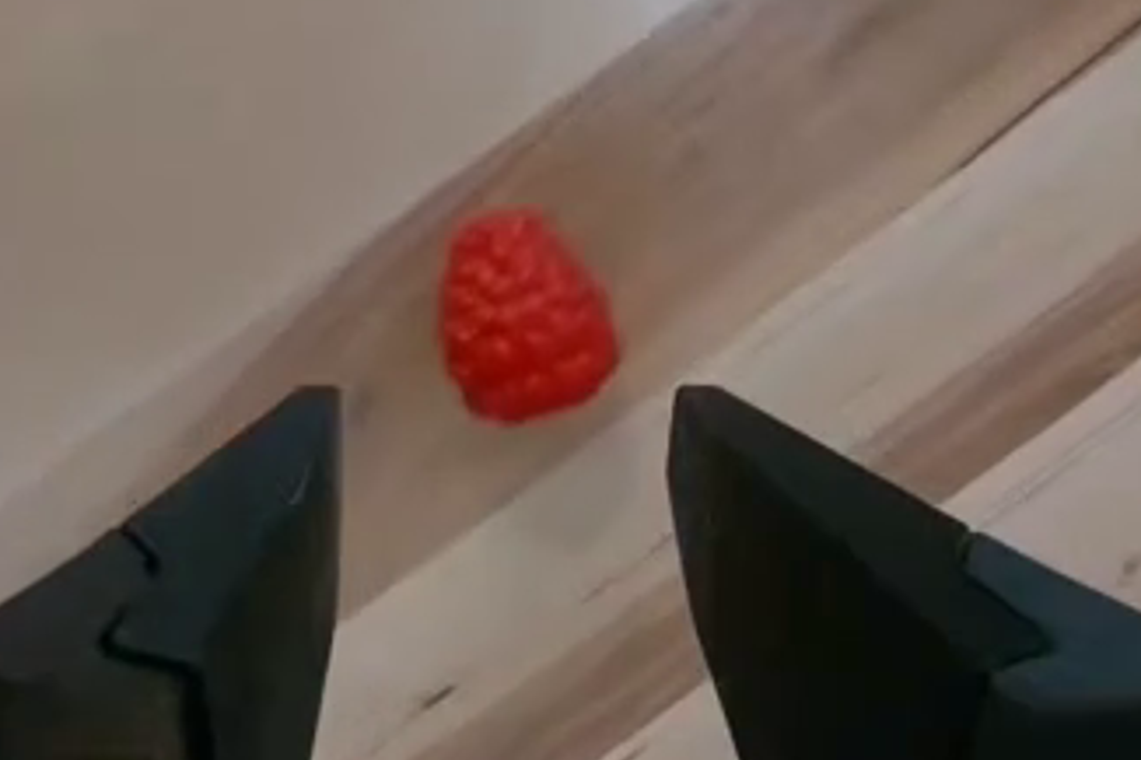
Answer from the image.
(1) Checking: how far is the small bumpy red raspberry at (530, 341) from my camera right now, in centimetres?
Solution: 14.5 cm
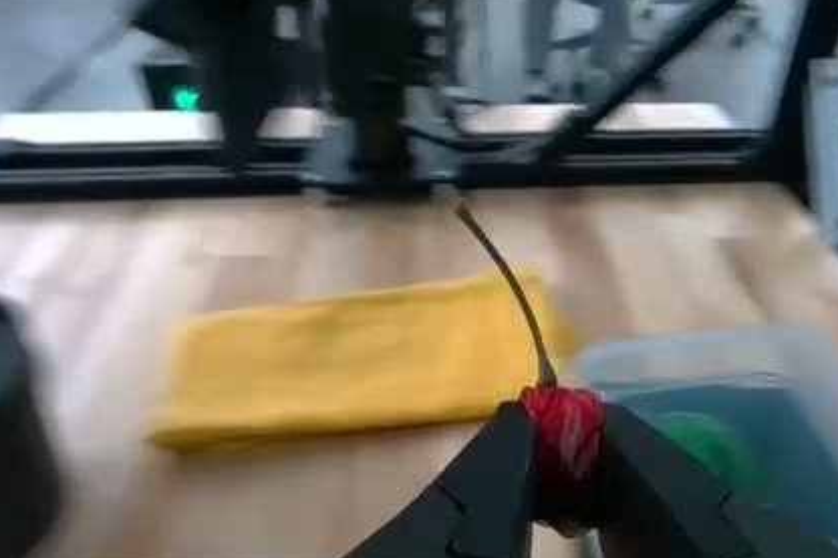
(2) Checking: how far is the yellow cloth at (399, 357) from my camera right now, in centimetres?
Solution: 40.3 cm
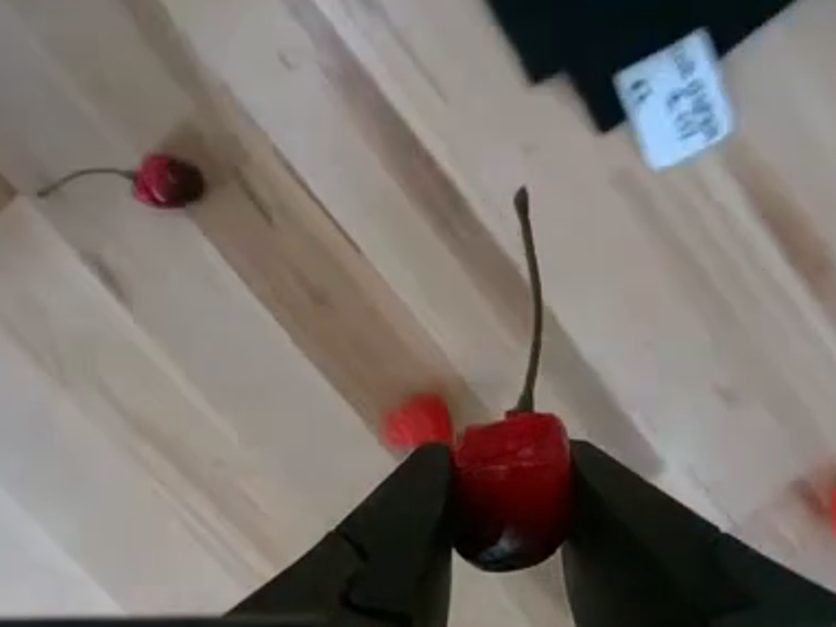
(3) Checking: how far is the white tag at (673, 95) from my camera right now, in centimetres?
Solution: 26.6 cm
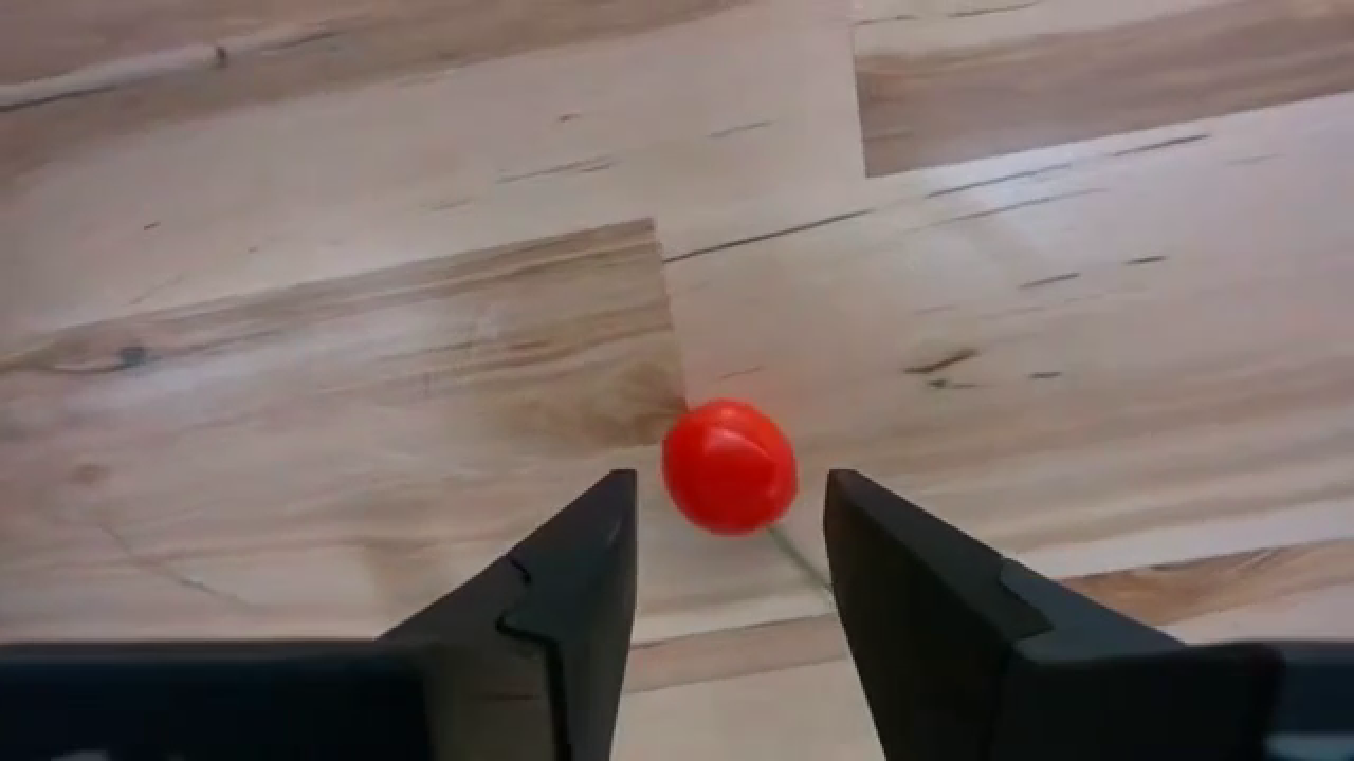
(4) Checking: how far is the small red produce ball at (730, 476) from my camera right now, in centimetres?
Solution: 12.6 cm
